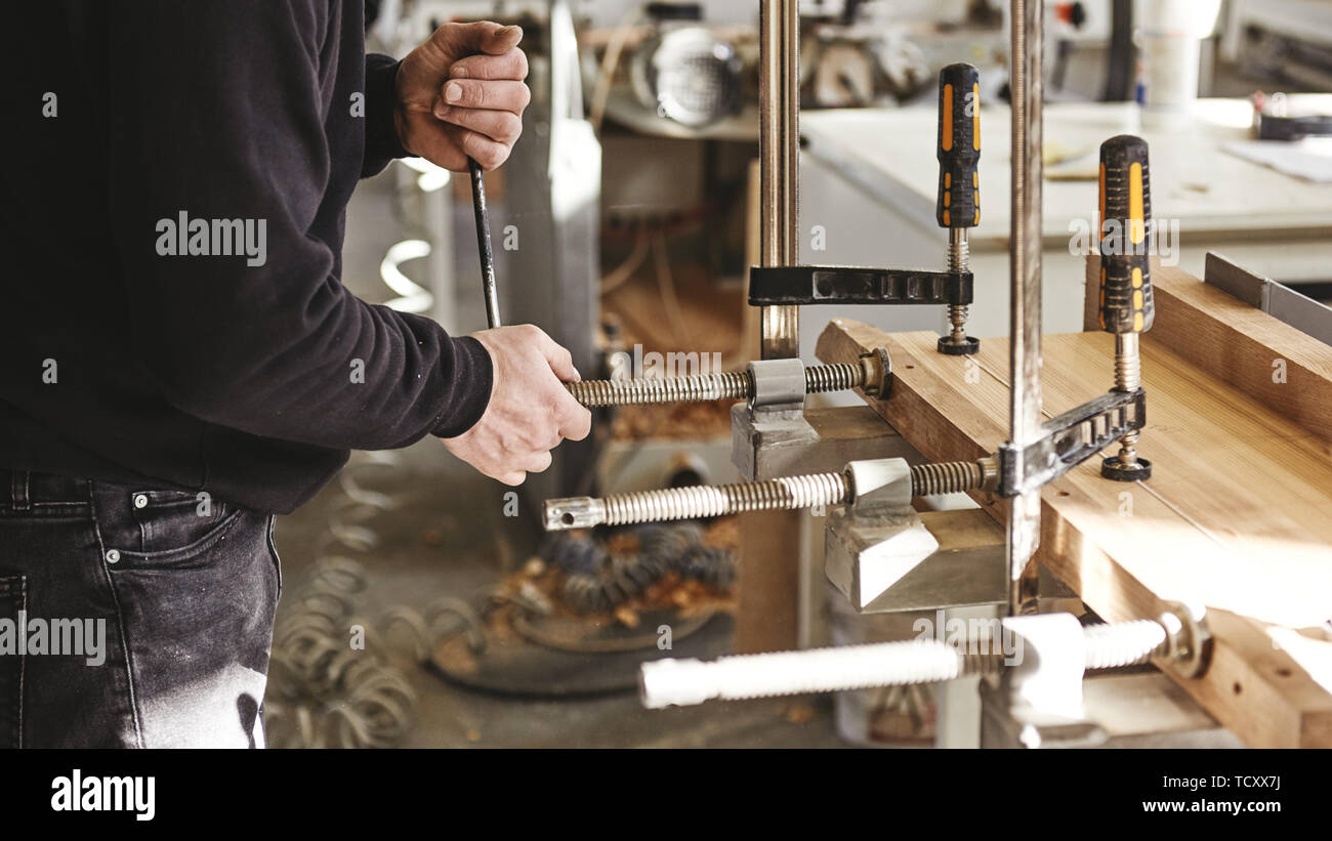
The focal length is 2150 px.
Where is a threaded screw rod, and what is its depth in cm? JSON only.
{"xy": [867, 667], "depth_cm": 113.0}
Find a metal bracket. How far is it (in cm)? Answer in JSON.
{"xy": [858, 285], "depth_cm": 144.2}
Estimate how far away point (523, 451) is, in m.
1.380
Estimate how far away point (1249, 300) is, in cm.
150.3
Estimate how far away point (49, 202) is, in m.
1.292
